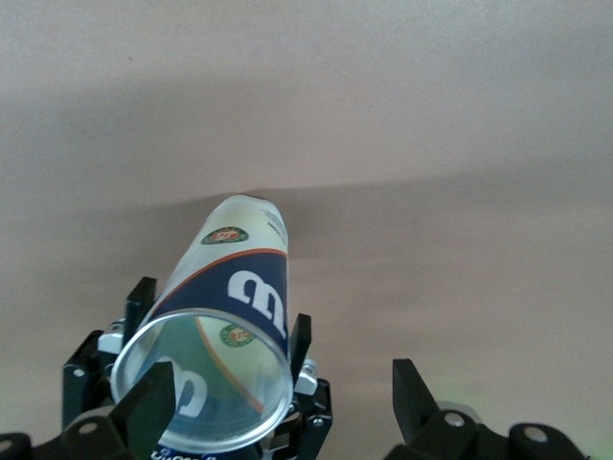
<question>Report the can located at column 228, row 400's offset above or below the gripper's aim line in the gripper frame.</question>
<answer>2.9 cm down</answer>
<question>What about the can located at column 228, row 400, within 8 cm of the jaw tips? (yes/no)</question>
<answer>yes</answer>
